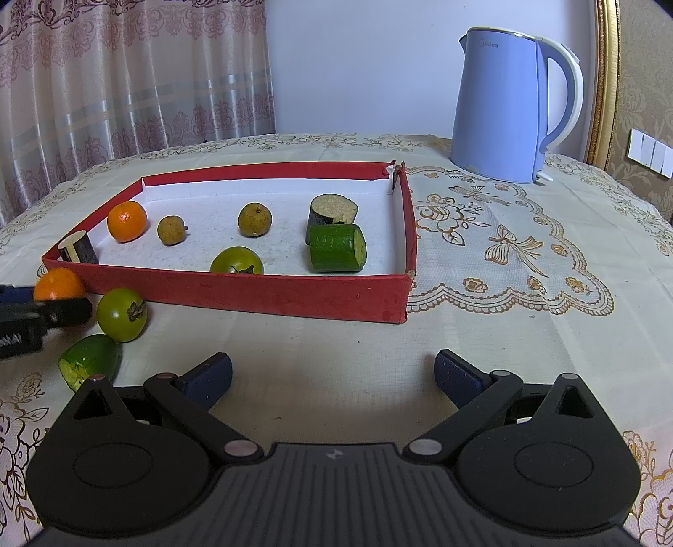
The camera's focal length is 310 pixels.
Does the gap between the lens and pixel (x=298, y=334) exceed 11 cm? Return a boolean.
True
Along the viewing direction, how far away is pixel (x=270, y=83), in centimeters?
That's 114.0 cm.
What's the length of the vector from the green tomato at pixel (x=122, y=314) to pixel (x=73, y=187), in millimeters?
I get 603 mm.
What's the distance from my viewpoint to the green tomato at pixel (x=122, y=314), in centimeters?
15.4 cm from the camera.
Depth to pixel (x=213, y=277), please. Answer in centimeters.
Roughly 16.6 cm from the viewpoint.
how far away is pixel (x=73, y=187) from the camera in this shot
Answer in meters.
0.491 m from the camera.
